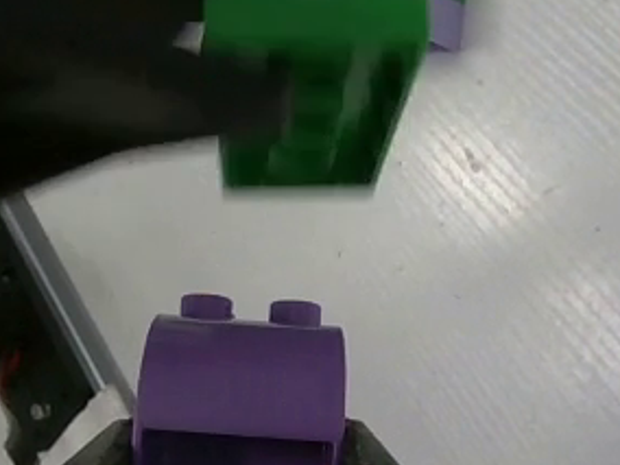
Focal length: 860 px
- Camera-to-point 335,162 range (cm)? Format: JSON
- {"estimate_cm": 13.6}
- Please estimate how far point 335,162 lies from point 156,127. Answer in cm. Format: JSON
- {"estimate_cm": 3.1}
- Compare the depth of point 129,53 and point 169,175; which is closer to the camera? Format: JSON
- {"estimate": "point 129,53"}
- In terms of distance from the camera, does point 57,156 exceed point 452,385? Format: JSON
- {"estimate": false}
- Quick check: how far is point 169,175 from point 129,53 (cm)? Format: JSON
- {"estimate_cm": 36.9}
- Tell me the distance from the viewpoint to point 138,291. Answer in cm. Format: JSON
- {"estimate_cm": 49.1}
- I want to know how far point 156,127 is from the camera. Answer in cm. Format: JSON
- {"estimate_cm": 11.7}
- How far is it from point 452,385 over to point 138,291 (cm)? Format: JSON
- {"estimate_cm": 20.8}
